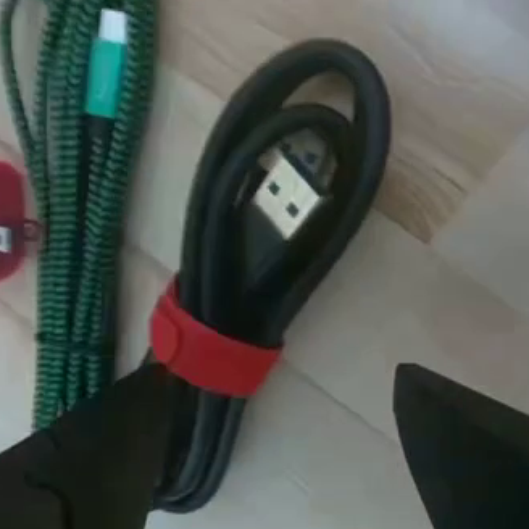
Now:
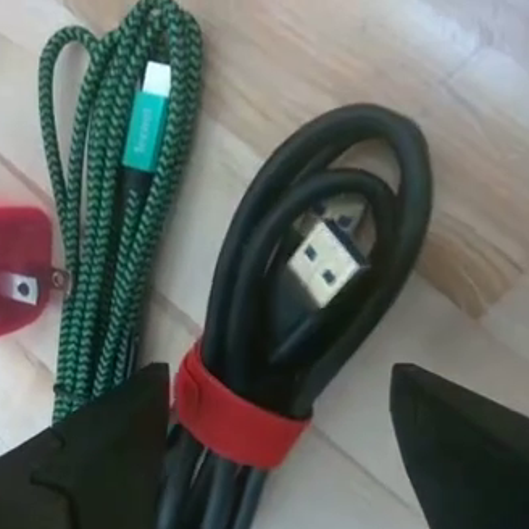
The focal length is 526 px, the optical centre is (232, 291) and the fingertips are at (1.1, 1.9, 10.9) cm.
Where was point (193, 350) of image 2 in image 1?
[168, 292]
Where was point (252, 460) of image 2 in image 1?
[229, 391]
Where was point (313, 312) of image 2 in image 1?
[280, 244]
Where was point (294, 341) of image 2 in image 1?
[264, 273]
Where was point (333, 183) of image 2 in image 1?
[295, 118]
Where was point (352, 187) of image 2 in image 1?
[313, 122]
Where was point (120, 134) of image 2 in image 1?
[80, 83]
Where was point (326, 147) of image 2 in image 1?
[286, 82]
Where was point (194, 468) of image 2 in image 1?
[179, 405]
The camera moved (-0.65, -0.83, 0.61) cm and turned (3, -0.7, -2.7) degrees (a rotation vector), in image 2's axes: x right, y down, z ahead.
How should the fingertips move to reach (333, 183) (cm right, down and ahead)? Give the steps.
In image 1: (295, 118)
Lens distortion: small
Corrected for the turn = (295, 118) rotated by (-3, 0.7, 2.7) degrees = (308, 151)
Shift in y = 151 - 183 = -32 px
Pixels from centre = 151 - 291 = -140 px
Depth = (focal length × move down - pixels from centre × move ahead) / shift = (526 × (-0.83) - (-140) × 0.61) / (-32) = (-436.58 - (-85.4)) / (-32) = -351.18 / (-32) = 11.0 cm
Right of the camera = (x - centre x) × depth / focal length = (333 - 232) × 11.0 / 526 = 2.1 cm
Down from the camera = (y - centre y) × depth / focal length = (183 - 291) × 11.0 / 526 = -2.3 cm
Offset = (right, down, depth) - fingertips = (2.1, -2.3, 11.0) - (1.1, 1.9, 10.9) = (1.0, -4.2, 0.1) cm
Would the fingertips close on that exact spot? no
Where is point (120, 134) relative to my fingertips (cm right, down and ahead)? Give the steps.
In image 1: (80, 83)
Lens distortion: small
Corrected for the turn = (80, 83) rotated by (-3, 0.7, 2.7) degrees = (99, 108)
Shift in y = 108 - 134 = -26 px
Pixels from centre = 108 - 291 = -183 px
Depth = (focal length × move down - pixels from centre × move ahead) / shift = (526 × (-0.83) - (-183) × 0.61) / (-26) = (-436.58 - (-111.63)) / (-26) = -324.95 / (-26) = 12.5 cm
Right of the camera = (x - centre x) × depth / focal length = (120 - 232) × 12.5 / 526 = -2.7 cm
Down from the camera = (y - centre y) × depth / focal length = (134 - 291) × 12.5 / 526 = -3.7 cm
Offset = (right, down, depth) - fingertips = (-2.7, -3.7, 12.5) - (1.1, 1.9, 10.9) = (-3.8, -5.6, 1.6) cm
Would the fingertips close on that exact spot? no
